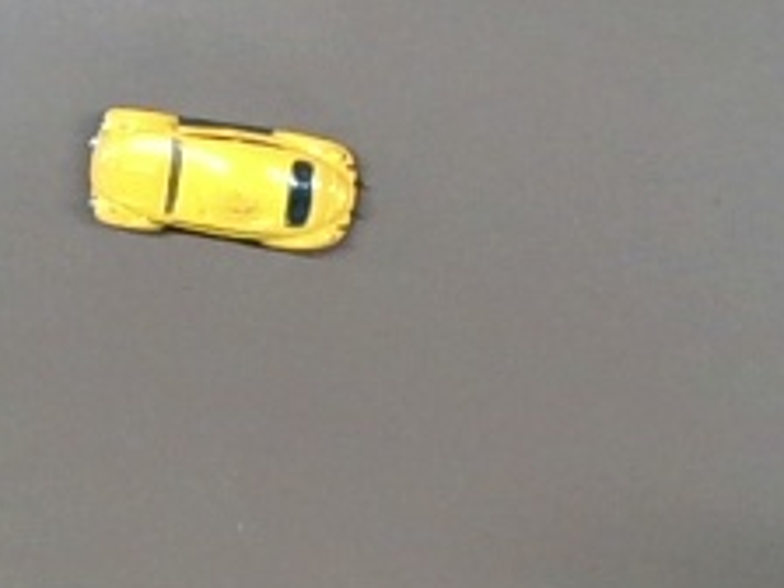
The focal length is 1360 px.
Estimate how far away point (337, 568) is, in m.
0.571
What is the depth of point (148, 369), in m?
0.567
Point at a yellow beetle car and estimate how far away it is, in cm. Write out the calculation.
Location: (264, 187)
Opposite edges: (92, 164), (356, 198)
Size in the image = sqrt((356 - 92)**2 + (198 - 164)**2) = 266 px
Actual size ~ 10.5 cm
Depth = focal length * actual size / size in the image = 1360 * 10.5 / 266 = 53.7 cm
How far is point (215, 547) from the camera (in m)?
0.572
